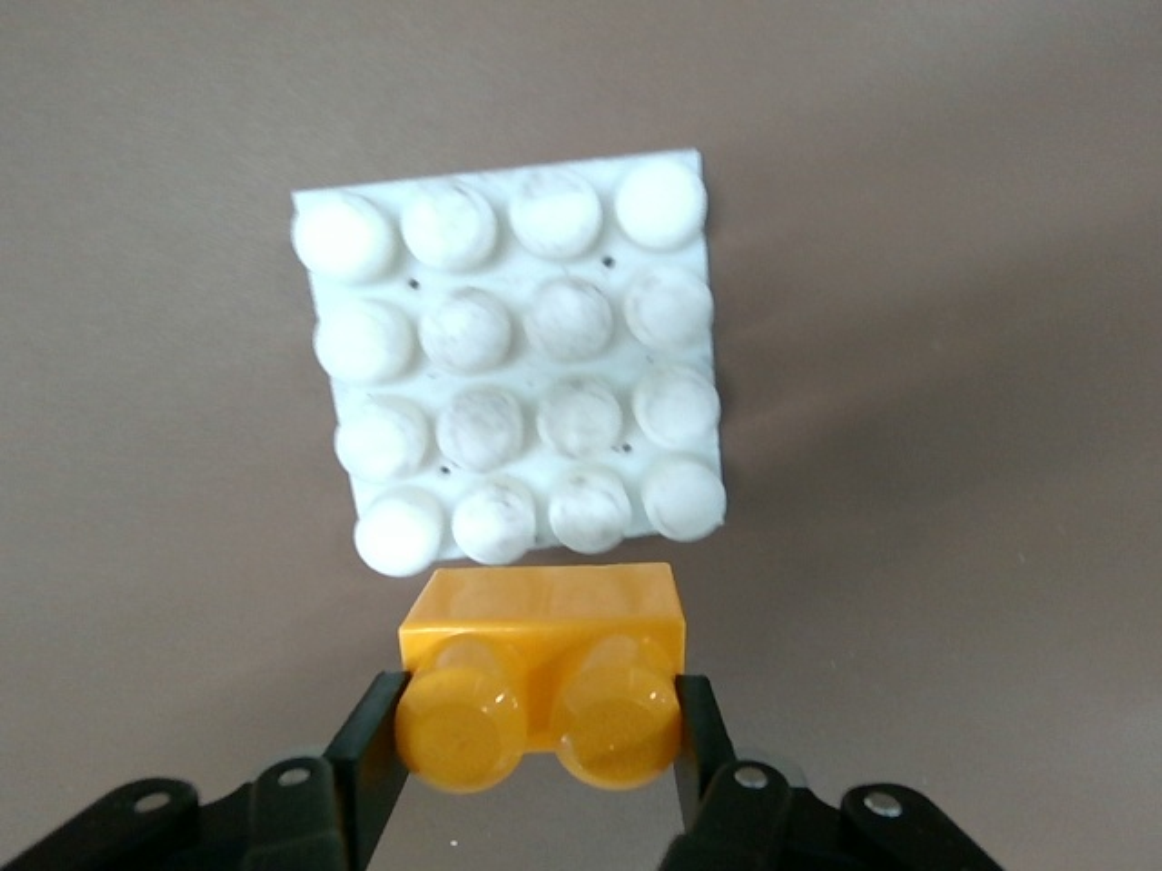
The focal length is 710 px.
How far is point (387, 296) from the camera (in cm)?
22.1
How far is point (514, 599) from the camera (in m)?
0.167
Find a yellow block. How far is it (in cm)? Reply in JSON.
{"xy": [551, 657], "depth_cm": 15.5}
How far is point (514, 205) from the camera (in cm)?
20.6
